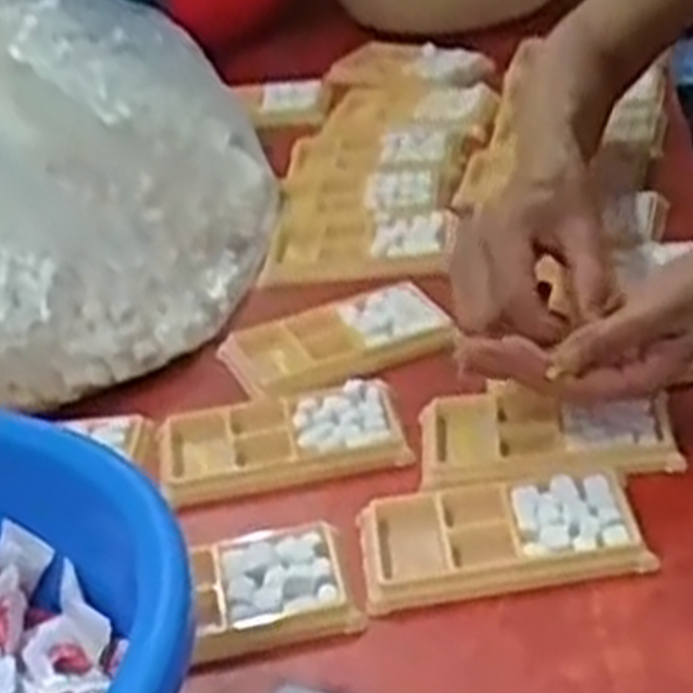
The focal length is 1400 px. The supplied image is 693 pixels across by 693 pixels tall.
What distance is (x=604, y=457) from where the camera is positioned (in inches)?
28.42

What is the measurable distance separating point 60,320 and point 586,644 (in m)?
0.391

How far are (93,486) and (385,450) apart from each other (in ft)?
0.715

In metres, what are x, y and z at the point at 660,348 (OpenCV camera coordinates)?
(0.162, 0.001, 0.713)

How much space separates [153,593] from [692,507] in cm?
29.4

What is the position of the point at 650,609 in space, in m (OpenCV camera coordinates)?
(0.138, 0.120, 0.623)

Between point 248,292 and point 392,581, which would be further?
point 248,292

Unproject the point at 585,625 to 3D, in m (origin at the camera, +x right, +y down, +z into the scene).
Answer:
(0.109, 0.127, 0.625)

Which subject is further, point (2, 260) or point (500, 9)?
point (500, 9)

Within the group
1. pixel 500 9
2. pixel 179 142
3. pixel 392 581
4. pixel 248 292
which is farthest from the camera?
pixel 500 9

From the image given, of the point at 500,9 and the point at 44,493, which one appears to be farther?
the point at 500,9

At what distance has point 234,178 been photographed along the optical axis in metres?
1.058

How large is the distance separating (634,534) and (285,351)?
0.964ft

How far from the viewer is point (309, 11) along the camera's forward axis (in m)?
1.442

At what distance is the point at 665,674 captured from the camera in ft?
1.903

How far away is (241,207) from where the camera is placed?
1043 mm

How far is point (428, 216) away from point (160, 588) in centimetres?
54.2

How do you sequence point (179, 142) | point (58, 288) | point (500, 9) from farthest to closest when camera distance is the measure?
point (500, 9) > point (179, 142) > point (58, 288)

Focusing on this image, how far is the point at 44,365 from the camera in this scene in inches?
32.49

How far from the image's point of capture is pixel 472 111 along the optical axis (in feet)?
3.772

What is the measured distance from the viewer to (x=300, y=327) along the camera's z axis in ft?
2.918

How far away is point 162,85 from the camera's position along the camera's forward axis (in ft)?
3.634

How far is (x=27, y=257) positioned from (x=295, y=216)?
0.227 metres
